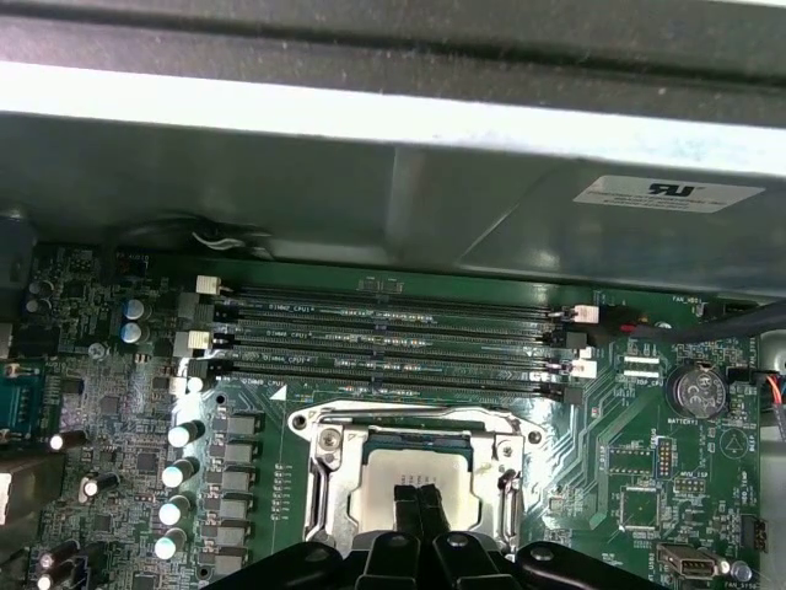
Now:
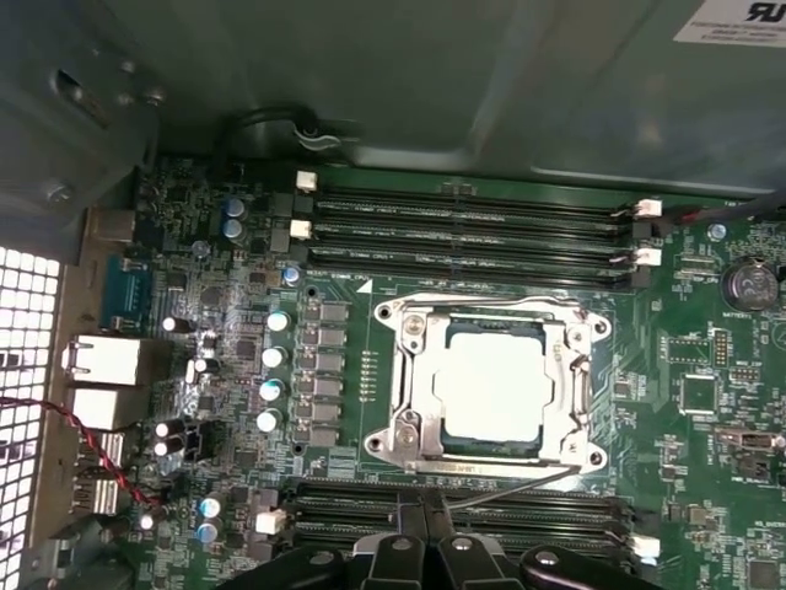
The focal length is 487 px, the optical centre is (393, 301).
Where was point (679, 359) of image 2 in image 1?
[619, 470]
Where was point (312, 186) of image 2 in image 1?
[214, 291]
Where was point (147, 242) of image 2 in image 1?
[33, 352]
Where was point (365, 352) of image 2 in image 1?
[278, 465]
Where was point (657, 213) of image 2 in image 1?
[594, 320]
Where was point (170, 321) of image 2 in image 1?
[58, 439]
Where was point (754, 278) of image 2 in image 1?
[700, 384]
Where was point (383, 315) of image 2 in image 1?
[298, 425]
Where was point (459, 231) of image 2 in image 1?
[382, 332]
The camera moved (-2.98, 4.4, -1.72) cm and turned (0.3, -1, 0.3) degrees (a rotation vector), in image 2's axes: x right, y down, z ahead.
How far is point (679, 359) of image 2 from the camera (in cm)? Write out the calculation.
Same point in image 1: (619, 470)
Lens distortion: small
With the camera's turn undone = (619, 470) rotated by (-0.3, 1, -0.3) degrees = (631, 473)
Parallax in y = 473 − 359 = 114 px
Pixels from centre = 473 − 301 = 172 px
Depth = (focal length × move down − pixels from centre × move ahead) ÷ parallax = (487 × 4.4 − 172 × (-1.72)) ÷ 114 = (2142.8 − (-295.84)) ÷ 114 = 2438.64 ÷ 114 = 21.4 cm
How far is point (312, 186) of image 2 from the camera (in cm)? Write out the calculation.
Same point in image 1: (214, 291)
Lens distortion: small
With the camera's turn undone = (214, 291) rotated by (-0.3, 1, -0.3) degrees = (224, 295)
Parallax in y = 295 − 186 = 109 px
Pixels from centre = 295 − 301 = -6 px
Depth = (focal length × move down − pixels from centre × move ahead) ÷ parallax = (487 × 4.4 − (-6) × (-1.72)) ÷ 109 = (2142.8 − 10.32) ÷ 109 = 2132.48 ÷ 109 = 19.6 cm
